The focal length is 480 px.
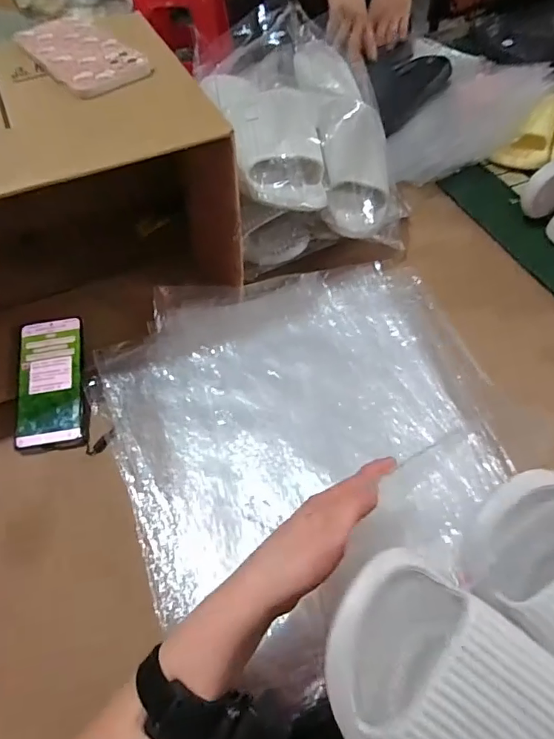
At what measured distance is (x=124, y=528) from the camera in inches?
19.23

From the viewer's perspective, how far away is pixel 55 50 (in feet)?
1.67

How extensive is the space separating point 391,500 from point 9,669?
375mm

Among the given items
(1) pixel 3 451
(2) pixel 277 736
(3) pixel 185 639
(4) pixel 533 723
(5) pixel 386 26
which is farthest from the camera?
(5) pixel 386 26

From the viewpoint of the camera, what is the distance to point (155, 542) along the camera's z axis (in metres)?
0.45

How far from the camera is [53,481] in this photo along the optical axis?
0.50 meters

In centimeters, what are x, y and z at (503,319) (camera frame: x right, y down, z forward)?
(31.0, -6.8, 67.8)

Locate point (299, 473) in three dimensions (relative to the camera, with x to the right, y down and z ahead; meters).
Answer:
(0.022, 0.107, 0.492)

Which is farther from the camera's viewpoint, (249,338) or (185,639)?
(249,338)

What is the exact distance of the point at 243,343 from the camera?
590 millimetres

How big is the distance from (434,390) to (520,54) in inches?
28.47

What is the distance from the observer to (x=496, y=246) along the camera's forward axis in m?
0.71

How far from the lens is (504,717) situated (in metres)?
0.25

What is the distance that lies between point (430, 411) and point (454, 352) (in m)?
0.09

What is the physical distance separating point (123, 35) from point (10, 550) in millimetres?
545

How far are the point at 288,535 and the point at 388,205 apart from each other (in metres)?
0.49

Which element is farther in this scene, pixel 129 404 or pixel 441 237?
pixel 441 237

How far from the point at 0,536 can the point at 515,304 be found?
0.68 meters

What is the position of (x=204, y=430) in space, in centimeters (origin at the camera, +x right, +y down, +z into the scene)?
(-7.9, 6.7, 52.1)

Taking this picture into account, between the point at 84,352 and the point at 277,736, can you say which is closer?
the point at 277,736

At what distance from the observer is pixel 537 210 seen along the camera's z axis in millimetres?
678

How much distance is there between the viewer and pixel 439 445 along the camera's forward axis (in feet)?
1.68

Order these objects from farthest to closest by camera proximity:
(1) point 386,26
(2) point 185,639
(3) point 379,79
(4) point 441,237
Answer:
1. (1) point 386,26
2. (3) point 379,79
3. (4) point 441,237
4. (2) point 185,639
